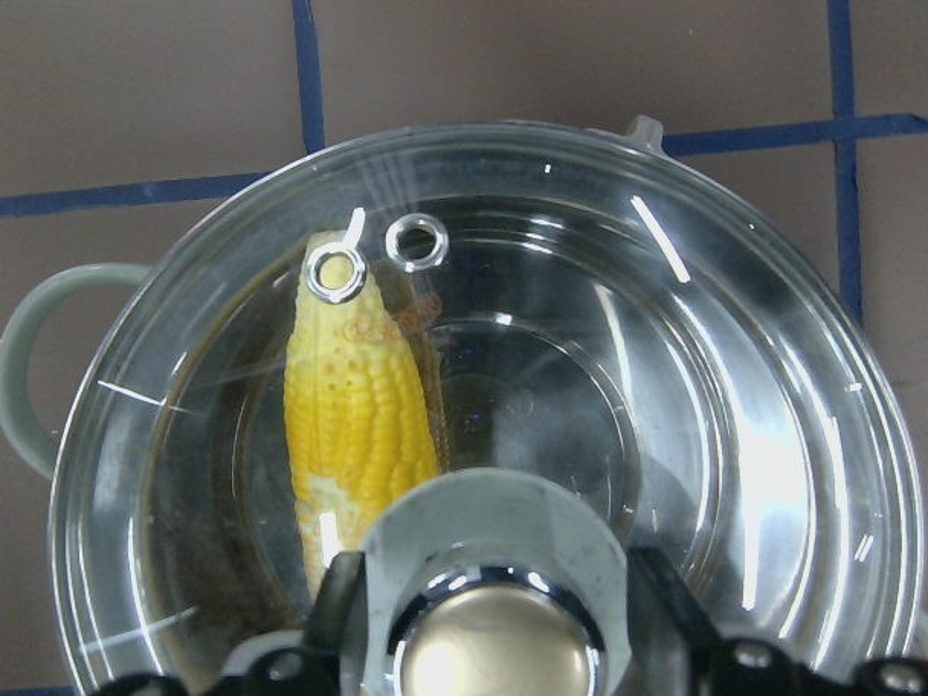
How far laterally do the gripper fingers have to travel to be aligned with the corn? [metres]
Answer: Centering the tool tip on the corn calls for a sideways translation of 0.037 meters left.
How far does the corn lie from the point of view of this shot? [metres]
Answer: The distance from the camera to the corn is 0.204 meters.
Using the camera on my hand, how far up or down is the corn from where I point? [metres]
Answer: From the hand camera's perspective, the corn is offset from the gripper centerline by 0.027 meters up.
